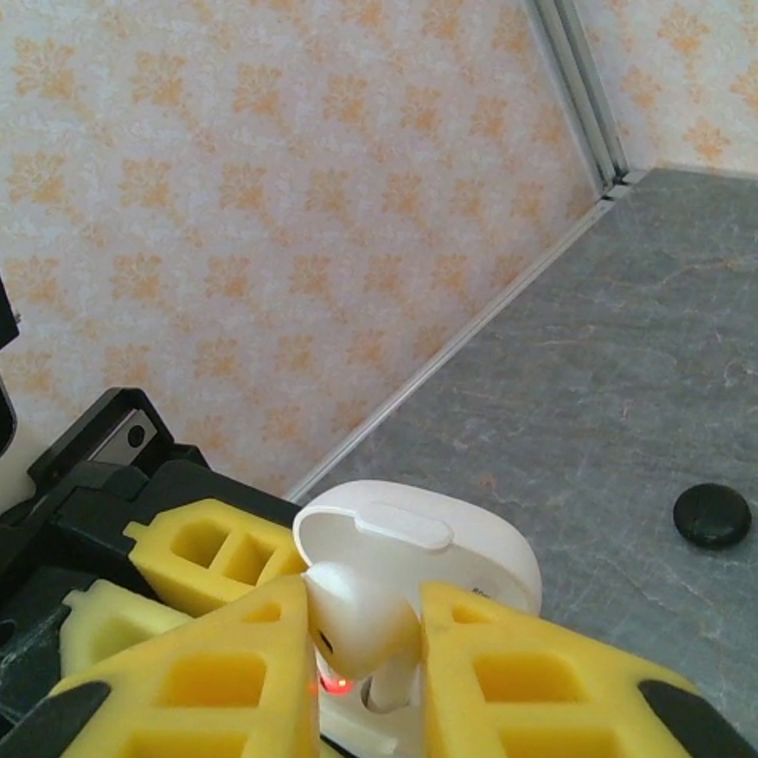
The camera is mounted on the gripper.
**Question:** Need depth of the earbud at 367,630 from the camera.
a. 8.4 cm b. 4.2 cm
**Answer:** a

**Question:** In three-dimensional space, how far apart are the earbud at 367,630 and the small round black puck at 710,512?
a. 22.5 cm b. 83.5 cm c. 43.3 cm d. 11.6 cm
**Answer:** c

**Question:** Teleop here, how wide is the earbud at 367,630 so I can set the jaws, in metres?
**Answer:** 0.014 m

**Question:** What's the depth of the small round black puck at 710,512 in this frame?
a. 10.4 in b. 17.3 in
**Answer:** b

